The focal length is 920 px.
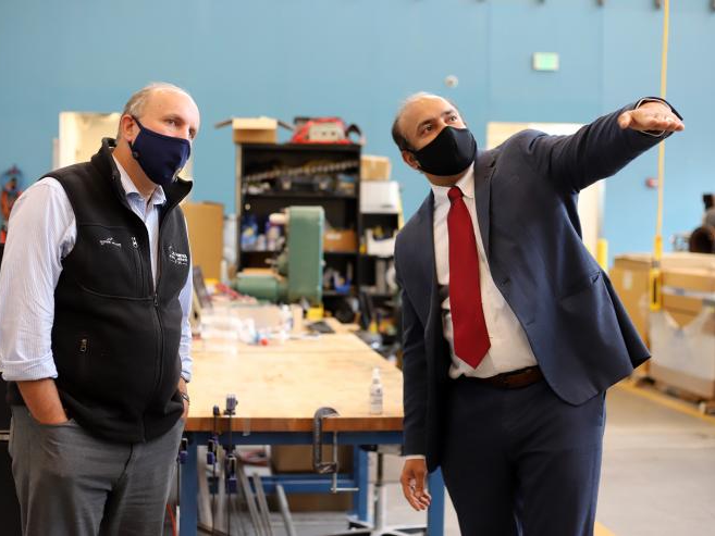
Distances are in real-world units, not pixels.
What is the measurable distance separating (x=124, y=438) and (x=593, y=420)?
3.61ft

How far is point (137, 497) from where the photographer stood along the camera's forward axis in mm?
2261

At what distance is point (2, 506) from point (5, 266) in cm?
140

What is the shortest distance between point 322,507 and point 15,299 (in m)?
3.17

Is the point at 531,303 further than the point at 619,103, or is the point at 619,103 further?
the point at 619,103

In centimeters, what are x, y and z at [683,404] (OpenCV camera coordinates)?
(277, 116, 783)

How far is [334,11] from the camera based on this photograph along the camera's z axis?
11226 mm

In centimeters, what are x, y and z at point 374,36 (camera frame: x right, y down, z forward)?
(21, -284, 1130)

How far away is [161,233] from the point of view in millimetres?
2292

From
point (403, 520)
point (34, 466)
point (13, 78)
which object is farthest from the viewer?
point (13, 78)

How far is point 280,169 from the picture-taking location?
8007 mm

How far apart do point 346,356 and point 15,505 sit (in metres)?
1.73

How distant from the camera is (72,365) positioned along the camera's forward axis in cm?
210

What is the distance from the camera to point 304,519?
15.6 feet

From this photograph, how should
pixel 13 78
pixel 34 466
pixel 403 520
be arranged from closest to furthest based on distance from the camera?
pixel 34 466 < pixel 403 520 < pixel 13 78

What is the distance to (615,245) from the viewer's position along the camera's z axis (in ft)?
39.0

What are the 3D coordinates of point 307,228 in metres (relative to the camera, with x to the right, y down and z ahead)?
(-0.33, -0.25, 5.99)

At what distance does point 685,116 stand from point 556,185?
34.5 feet

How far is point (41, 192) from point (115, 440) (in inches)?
23.5

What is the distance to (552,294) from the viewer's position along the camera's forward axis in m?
2.16

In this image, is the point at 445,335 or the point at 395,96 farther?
the point at 395,96

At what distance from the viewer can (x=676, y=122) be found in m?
1.82
